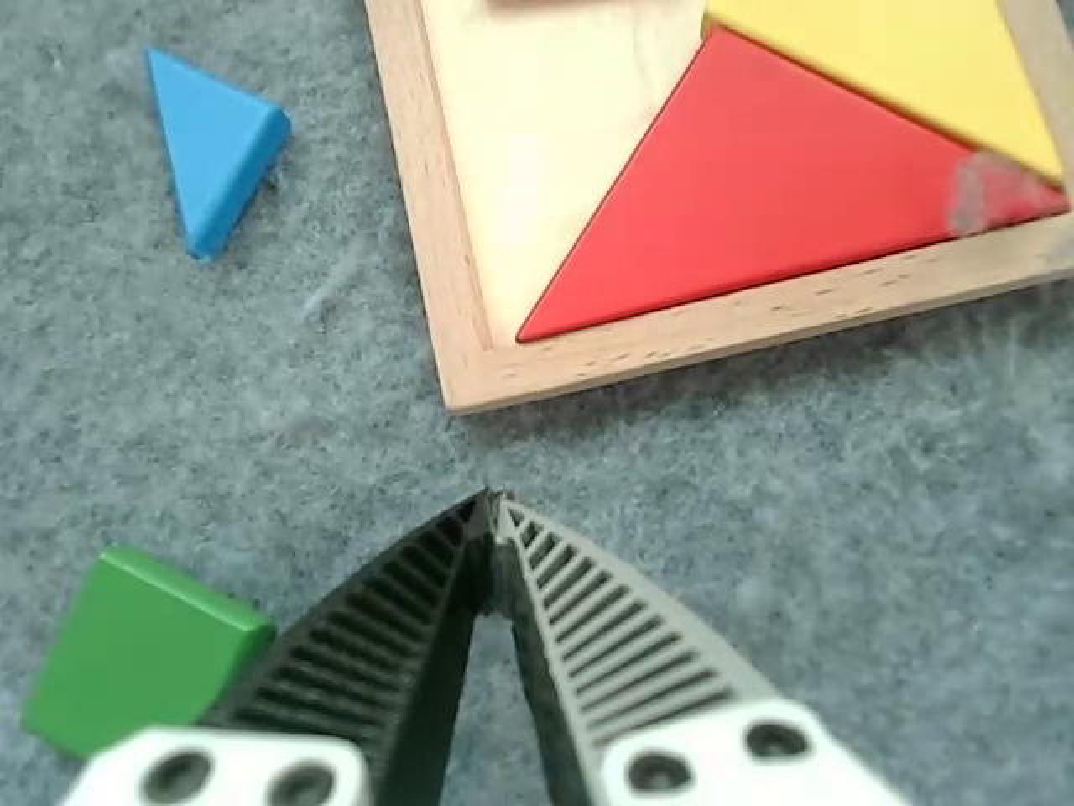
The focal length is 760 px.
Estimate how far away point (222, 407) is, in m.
0.150
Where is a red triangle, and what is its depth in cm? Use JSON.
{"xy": [772, 187], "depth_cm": 13.1}
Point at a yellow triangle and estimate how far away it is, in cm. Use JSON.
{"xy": [890, 57], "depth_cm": 13.1}
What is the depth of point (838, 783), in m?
0.068
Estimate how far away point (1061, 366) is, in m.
0.128
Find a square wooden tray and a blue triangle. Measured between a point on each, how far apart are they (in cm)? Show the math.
Square wooden tray: at (440, 252), depth ≈ 14.0 cm
Blue triangle: at (215, 141), depth ≈ 15.0 cm
Gap in the image plane ≈ 5.1 cm
Depth gap = 15.0 − 14.0 = 1.0 cm
Distance = √(gap in the image plane² + depth gap²) = √(5.1² + 1.0²) = 5.2 cm
